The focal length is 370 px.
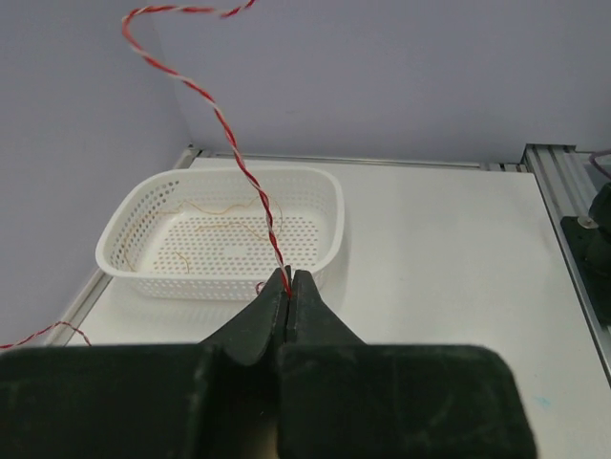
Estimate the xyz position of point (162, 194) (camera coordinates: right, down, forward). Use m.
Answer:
(-0.258, -0.071, 0.662)

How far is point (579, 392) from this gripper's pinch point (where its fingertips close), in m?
0.453

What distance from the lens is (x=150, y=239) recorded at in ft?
2.100

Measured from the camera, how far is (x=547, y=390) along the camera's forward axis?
1.411ft

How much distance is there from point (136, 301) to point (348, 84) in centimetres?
54.8

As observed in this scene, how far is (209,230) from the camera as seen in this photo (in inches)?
25.97

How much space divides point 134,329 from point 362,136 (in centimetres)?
57.2

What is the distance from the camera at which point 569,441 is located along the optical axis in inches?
15.46

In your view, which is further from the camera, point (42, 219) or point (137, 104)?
point (137, 104)

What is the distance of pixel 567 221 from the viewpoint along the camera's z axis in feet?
1.977

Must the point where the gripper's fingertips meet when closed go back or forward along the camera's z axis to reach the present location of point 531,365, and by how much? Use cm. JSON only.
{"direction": "forward", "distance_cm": 30.3}

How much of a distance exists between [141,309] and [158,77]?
47.1 cm

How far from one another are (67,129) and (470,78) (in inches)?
26.76

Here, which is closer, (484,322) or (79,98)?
(484,322)

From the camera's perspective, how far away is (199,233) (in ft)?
2.152

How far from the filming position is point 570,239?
57.5cm

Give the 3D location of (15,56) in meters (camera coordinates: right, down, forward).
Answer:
(-0.365, -0.222, 0.463)

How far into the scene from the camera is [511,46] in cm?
63.2

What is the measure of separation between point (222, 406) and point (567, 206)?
0.750m

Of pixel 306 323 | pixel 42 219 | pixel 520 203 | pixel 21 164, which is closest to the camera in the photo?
pixel 306 323

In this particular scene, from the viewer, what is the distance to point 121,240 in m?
0.577

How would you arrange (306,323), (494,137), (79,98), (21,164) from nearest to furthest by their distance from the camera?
(306,323)
(21,164)
(79,98)
(494,137)

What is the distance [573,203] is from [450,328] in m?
0.352

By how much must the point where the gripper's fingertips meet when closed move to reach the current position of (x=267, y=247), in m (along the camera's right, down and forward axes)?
(-0.061, 0.004, 0.471)

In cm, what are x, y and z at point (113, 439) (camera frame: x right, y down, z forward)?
(-1.5, 1.6, 2.9)

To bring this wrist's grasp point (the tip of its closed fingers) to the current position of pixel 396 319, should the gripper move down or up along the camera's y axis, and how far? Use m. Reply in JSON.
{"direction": "down", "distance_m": 0.100}

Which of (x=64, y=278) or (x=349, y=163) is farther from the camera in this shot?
(x=349, y=163)
